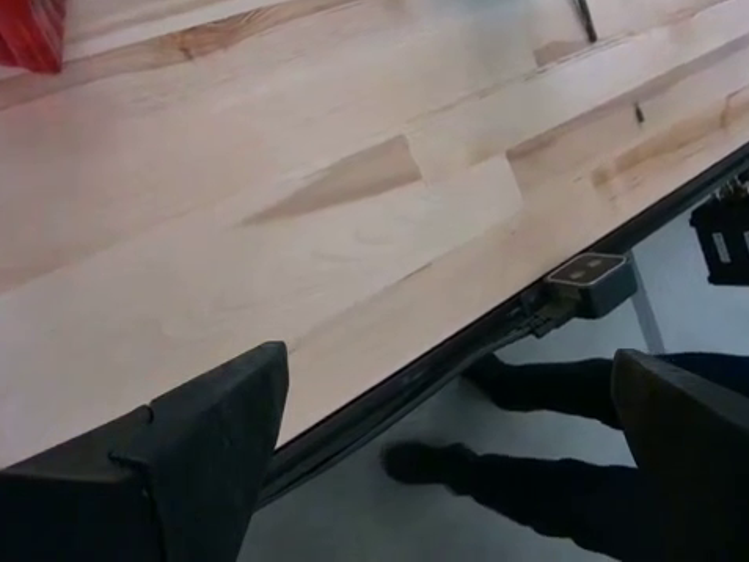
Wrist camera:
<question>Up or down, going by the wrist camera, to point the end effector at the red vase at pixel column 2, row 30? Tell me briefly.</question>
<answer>Needs to go up.</answer>
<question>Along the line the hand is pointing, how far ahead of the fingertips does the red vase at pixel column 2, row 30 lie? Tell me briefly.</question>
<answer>Approx. 0.14 m.</answer>
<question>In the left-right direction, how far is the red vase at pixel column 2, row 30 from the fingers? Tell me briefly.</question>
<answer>Estimate: 0.19 m to the left.</answer>
